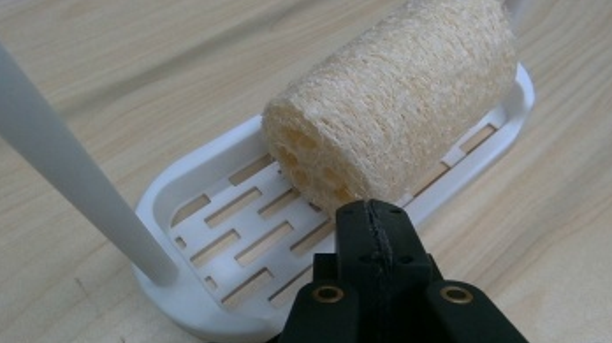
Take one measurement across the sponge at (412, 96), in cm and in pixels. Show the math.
Actual span ≈ 9.0 cm
Edge pixels: (293, 181), (509, 27)
Apparent span = sqrt((509 - 293)^2 + (181 - 27)^2) = 265 px
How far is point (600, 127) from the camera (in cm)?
16.8
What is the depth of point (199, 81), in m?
0.165
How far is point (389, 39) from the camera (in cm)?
11.7
